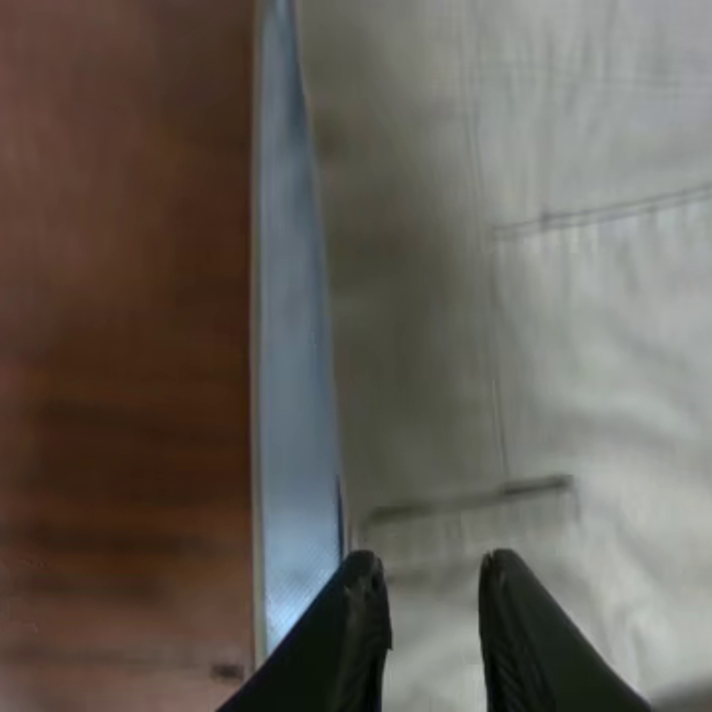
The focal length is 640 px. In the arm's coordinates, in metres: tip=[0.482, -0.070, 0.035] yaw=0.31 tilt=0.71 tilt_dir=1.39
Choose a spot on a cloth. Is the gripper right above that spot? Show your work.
Cloth: pixel (695, 206)
Where the gripper would land: (352, 547)
Error right in the picture ≈ 0.092 m
Error up in the picture ≈ 0.087 m
Picture right, in the arm's axes = (cos(yaw), sin(yaw)) = (cos(0.31), sin(0.31)) = (0.952, 0.305)
Picture up, in the arm's axes = (-sin(yaw), cos(yaw)) = (-0.305, 0.952)
Move = error right · picture right + error up · picture up = 0.092 · (0.952, 0.305) + 0.087 · (-0.305, 0.952) = (0.061, 0.111) m
New position = tip + move = (0.482, -0.070) + (0.061, 0.111) = (0.543, 0.041) m
Length of the move = √(0.061² + 0.111²) = 0.127 m
Lined up (within 0.02 m)? 0.127 ≥ 0.02, so no
